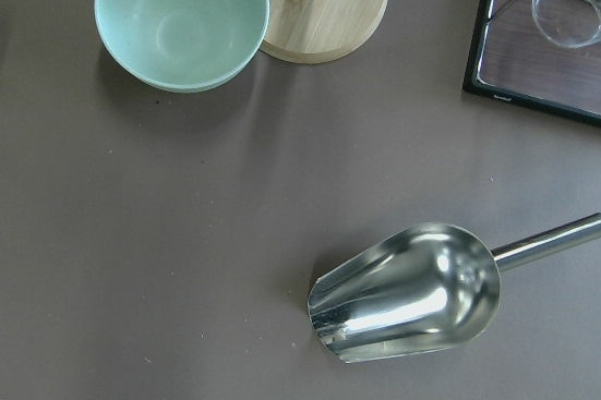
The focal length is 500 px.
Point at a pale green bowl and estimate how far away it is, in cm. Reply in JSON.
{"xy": [181, 12], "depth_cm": 44.6}
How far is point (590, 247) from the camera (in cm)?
44.8
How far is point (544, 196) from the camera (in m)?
0.452
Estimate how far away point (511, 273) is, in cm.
44.1
